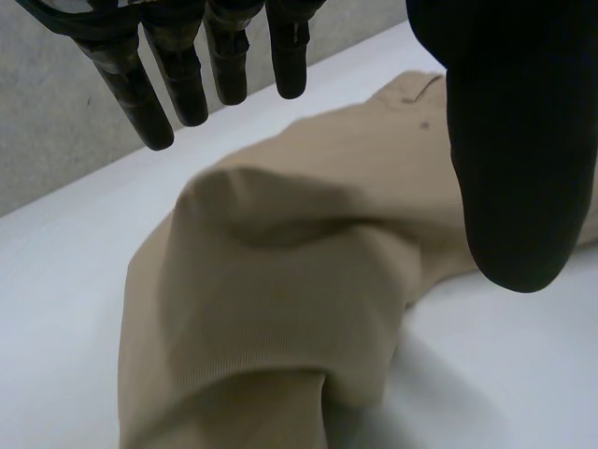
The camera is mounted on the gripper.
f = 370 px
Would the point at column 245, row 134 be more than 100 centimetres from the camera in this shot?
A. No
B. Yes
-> A.
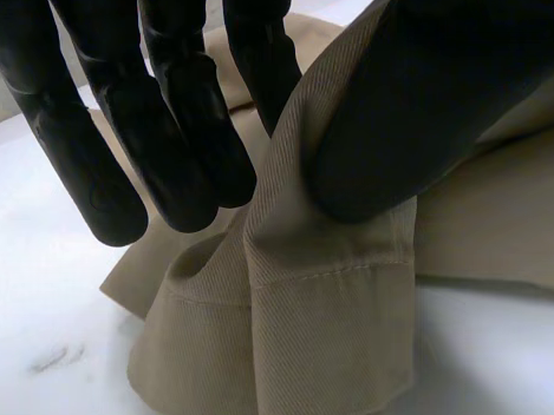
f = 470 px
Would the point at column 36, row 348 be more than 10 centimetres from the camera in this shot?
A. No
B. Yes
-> B.
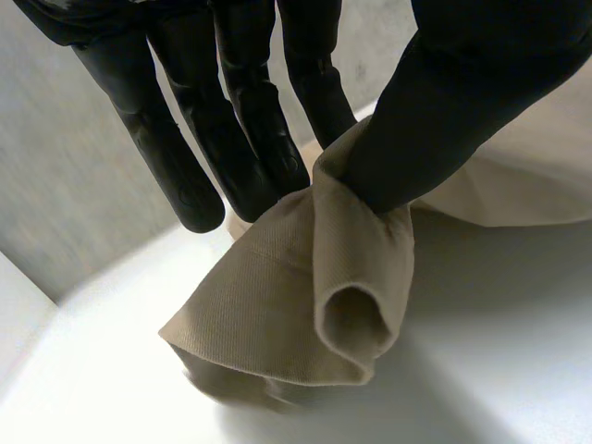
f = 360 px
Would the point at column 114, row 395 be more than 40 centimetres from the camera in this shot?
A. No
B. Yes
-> A.
